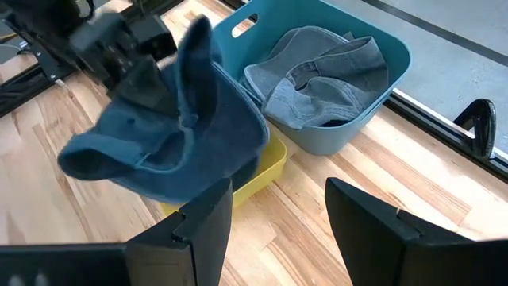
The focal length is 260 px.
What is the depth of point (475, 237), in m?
0.33
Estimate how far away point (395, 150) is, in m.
0.40
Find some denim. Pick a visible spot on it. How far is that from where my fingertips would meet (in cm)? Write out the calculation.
Where the fingertips would meet: at (282, 187), depth ≈ 10.9 cm
Denim: at (318, 82), depth ≈ 39.8 cm
Ahead = object depth - fingertip depth = 39.8 - 10.9 = 28.9 cm
Right of the fingertips ≈ 8.4 cm
Down from the fingertips ≈ -11.3 cm
Total distance = √(ahead² + right² + down²) = √(28.9² + 8.4² + (-11.3)²) = 32.1 cm
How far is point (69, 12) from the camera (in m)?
0.27
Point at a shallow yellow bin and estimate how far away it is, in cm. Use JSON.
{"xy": [268, 171], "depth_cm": 35.5}
